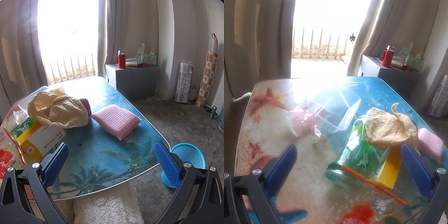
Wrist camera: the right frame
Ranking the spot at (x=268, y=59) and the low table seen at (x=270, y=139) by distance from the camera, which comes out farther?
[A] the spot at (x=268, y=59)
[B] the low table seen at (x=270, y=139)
A
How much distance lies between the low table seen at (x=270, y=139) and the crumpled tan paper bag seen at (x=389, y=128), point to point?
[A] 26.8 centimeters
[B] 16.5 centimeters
A
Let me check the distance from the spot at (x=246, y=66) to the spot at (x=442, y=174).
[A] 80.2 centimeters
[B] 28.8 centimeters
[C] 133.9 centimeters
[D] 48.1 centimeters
C
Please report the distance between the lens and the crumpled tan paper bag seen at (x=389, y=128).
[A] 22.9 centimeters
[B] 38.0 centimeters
A
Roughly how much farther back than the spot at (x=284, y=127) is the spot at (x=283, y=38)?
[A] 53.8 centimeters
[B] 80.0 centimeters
A
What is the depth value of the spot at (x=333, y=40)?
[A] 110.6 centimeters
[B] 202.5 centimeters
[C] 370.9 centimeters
B
